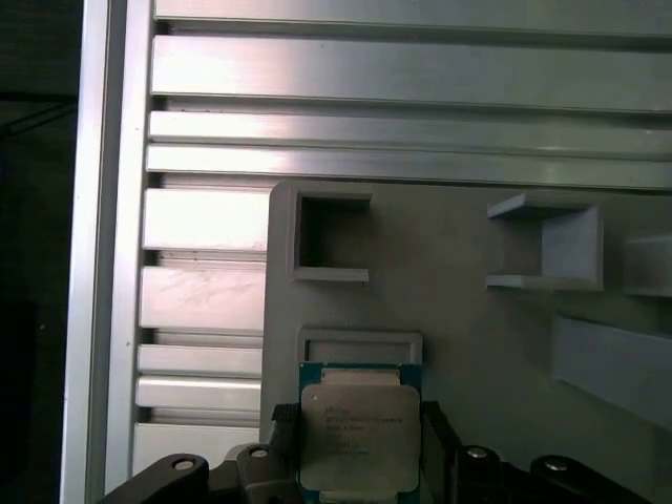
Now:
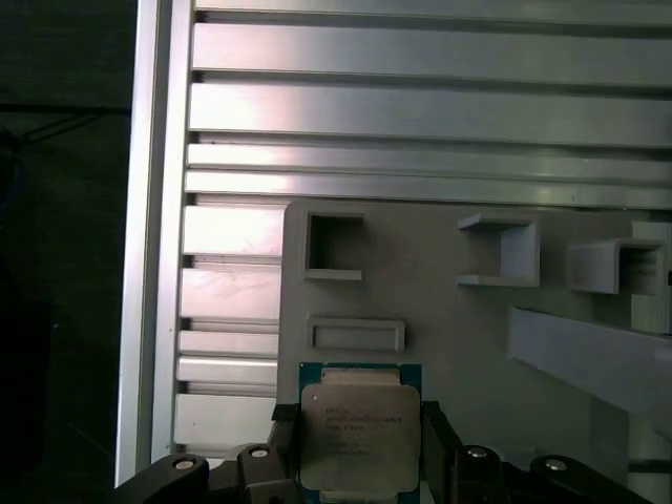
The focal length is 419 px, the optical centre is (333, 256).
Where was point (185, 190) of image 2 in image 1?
[146, 169]
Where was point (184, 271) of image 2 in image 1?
[145, 270]
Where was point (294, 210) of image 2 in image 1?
[281, 191]
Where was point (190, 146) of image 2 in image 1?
[153, 114]
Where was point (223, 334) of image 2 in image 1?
[193, 348]
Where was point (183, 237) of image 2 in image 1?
[144, 228]
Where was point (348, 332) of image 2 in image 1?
[350, 347]
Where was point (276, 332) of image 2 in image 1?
[260, 345]
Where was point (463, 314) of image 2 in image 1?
[495, 324]
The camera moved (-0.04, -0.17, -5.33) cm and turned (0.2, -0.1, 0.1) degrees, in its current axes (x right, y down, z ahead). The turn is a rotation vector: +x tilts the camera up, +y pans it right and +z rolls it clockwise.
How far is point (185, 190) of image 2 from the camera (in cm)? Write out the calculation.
In image 1: (146, 169)
Lens distortion: small
With the camera's turn undone = (146, 169) rotated by (-0.2, 0.1, -0.1) degrees = (147, 171)
Shift in x = 147 − 185 = -38 px
Pixels from centre = 147 − 333 = -186 px
Depth = (focal length × move right − pixels from centre × move ahead) / shift = (419 × (-0.04) − (-186) × (-5.33)) / (-38) = (-16.76 − 991.38) / (-38) = -1008.14 / (-38) = 26.5 cm
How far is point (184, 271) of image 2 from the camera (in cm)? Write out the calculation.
In image 1: (145, 270)
Lens distortion: small
With the camera's turn undone = (145, 270) rotated by (-0.2, 0.1, -0.1) degrees = (146, 272)
Shift in x = 146 − 184 = -38 px
Pixels from centre = 146 − 333 = -187 px
Depth = (focal length × move right − pixels from centre × move ahead) / shift = (419 × (-0.04) − (-187) × (-5.33)) / (-38) = (-16.76 − 996.71) / (-38) = -1013.47 / (-38) = 26.7 cm
